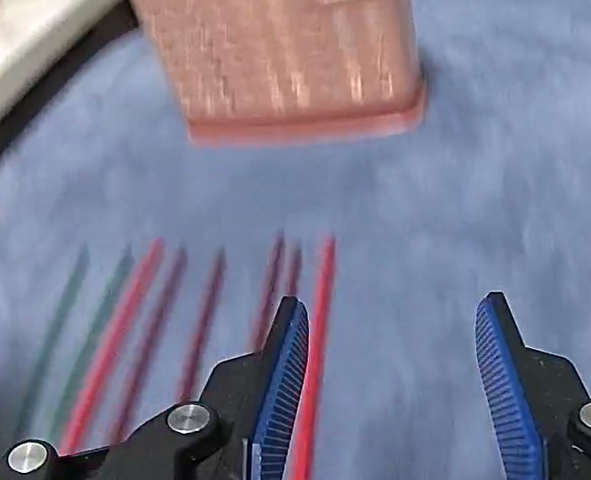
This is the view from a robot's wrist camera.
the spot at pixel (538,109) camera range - 33.3 cm
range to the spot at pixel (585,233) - 25.7 cm
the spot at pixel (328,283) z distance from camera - 28.8 cm
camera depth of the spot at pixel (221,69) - 36.4 cm
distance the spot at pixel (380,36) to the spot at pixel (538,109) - 11.8 cm
